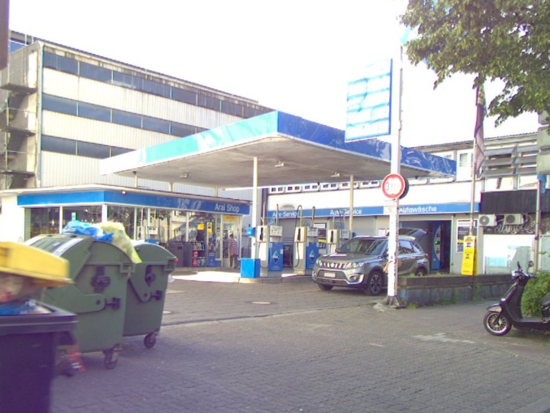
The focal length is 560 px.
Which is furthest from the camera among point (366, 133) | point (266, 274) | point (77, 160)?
point (77, 160)

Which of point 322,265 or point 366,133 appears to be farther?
point 322,265

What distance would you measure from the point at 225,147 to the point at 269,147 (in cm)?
137

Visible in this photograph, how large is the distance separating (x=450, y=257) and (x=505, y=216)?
8546mm

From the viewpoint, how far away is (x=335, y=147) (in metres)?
18.4

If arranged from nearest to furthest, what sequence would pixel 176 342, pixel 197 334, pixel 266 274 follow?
pixel 176 342, pixel 197 334, pixel 266 274

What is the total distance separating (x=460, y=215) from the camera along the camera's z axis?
33900 mm

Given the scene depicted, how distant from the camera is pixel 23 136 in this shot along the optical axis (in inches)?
1120

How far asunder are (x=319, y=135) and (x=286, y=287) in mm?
4262

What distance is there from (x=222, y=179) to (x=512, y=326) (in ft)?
56.0

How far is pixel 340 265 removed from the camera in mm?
15866

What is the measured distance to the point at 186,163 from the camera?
69.9ft

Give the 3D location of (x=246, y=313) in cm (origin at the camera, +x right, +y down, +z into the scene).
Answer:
(-54, 196, 1075)

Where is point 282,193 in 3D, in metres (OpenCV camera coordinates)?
(0.47, -0.86, 41.23)

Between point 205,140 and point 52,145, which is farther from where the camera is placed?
point 52,145

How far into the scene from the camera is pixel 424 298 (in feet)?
49.6

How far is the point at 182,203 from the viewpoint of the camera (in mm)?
25384

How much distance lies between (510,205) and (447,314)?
20.7 meters

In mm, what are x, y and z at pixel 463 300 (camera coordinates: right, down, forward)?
(5018, 2485, 16401)

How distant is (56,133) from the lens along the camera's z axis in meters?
28.5

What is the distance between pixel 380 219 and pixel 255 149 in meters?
21.0

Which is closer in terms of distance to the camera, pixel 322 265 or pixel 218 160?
pixel 322 265

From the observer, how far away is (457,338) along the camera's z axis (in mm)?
9953
